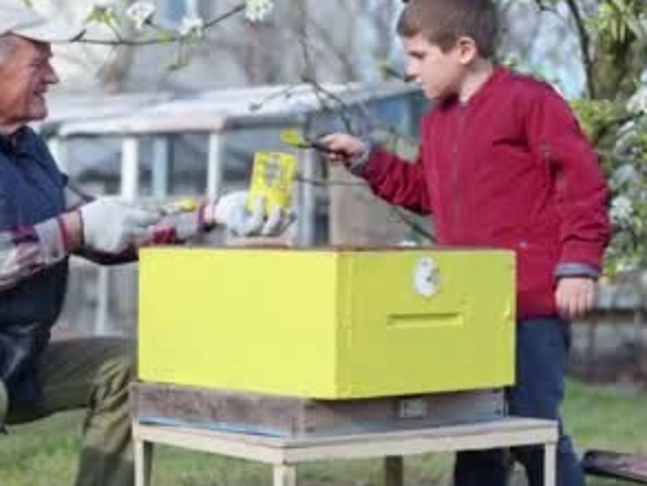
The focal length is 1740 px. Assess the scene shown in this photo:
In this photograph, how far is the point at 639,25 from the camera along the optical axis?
5856mm

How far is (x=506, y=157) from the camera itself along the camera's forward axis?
4876 mm

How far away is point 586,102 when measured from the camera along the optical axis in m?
5.95

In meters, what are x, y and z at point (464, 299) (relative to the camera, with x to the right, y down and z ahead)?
(0.34, 0.14, 4.20)

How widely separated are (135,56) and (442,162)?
55.6 ft

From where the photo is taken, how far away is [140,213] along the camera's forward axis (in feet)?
15.0

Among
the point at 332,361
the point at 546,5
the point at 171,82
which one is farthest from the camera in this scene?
the point at 171,82

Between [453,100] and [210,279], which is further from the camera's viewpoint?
[453,100]

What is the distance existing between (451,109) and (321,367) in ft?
4.65

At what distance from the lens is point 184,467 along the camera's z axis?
7.88m

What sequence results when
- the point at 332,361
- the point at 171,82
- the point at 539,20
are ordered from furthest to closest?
the point at 171,82 > the point at 539,20 > the point at 332,361

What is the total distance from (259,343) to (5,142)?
42.6 inches

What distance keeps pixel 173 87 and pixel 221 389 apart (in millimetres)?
17867

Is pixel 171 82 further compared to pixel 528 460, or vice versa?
pixel 171 82

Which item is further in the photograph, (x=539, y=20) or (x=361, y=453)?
(x=539, y=20)

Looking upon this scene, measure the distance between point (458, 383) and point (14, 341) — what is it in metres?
1.19

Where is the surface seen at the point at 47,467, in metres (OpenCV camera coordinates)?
(-1.22, 0.99, 7.66)

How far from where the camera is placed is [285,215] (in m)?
4.40

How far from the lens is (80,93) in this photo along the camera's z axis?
19.4 m

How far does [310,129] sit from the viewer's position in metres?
13.1

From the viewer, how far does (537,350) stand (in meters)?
4.85

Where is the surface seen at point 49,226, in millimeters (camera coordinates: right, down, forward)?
(-695, -42, 4391)

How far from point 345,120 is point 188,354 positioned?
2.44m
